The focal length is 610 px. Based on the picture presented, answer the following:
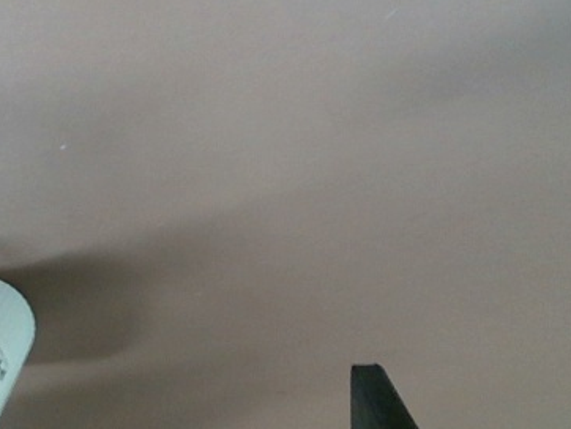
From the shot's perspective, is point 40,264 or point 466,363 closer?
point 40,264

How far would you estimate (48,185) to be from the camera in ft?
1.306

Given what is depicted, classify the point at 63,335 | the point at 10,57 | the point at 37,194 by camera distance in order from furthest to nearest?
the point at 63,335 > the point at 37,194 > the point at 10,57

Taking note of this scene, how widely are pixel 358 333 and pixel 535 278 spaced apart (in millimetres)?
130

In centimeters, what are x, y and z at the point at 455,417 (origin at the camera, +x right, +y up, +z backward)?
(12.5, -15.1, -49.1)

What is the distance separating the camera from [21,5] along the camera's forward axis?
14.01 inches

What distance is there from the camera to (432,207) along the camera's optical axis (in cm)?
43.1

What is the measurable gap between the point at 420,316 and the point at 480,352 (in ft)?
0.181

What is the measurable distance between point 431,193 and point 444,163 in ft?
0.072

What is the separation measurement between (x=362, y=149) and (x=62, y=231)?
0.211 m

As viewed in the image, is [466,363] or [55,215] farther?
[466,363]

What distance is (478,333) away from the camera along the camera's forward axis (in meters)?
0.469

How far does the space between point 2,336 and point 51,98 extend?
15.4 centimetres

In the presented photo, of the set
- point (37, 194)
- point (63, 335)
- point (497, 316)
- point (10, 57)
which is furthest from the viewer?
point (497, 316)

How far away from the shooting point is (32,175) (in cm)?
39.4

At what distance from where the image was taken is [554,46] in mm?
400

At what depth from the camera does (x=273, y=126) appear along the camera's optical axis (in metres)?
0.400

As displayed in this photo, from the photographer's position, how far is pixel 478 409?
19.32 inches

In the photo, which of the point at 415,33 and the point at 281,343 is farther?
the point at 281,343

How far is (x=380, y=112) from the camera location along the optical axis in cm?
40.4

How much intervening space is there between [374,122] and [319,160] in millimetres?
44

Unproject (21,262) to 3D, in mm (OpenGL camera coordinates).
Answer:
(-185, -34, -413)

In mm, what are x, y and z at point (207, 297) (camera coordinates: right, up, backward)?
(-56, -58, -439)
